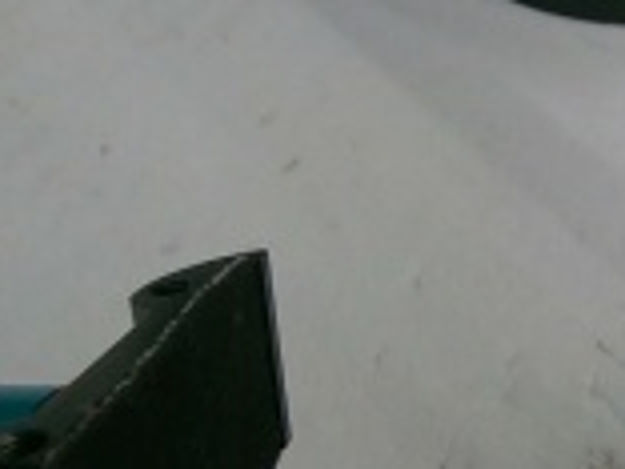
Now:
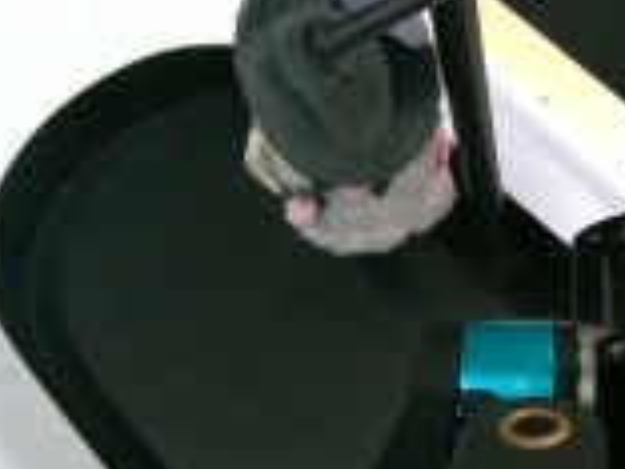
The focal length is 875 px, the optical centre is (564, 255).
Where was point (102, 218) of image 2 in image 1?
out of view
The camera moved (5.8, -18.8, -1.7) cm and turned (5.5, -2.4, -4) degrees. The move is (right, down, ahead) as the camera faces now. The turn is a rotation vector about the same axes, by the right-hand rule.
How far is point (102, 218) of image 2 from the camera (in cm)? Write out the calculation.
In image 1: out of view, so can't triangulate
Estimated depth ≈ 33.1 cm
